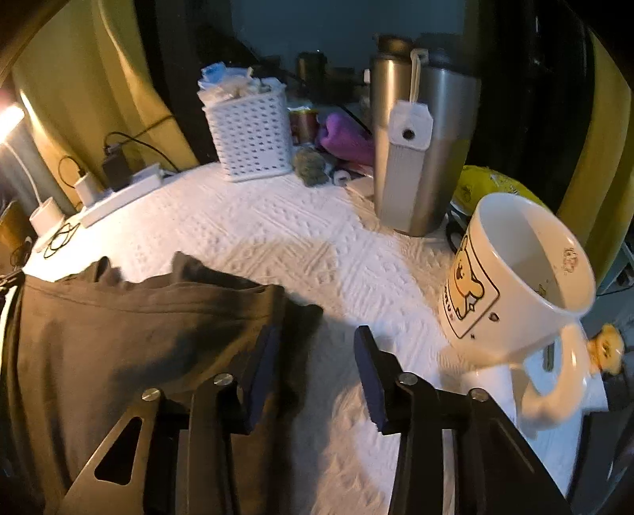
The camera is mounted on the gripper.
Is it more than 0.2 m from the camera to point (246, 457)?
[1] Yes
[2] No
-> 2
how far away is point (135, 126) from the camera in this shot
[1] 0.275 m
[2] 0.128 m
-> 1
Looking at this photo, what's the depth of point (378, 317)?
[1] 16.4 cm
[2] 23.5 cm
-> 1
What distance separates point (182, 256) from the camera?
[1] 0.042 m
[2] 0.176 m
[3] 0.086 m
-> 2
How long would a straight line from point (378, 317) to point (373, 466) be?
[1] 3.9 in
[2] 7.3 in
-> 1
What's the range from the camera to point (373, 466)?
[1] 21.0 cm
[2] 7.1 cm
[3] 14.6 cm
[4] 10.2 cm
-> 4
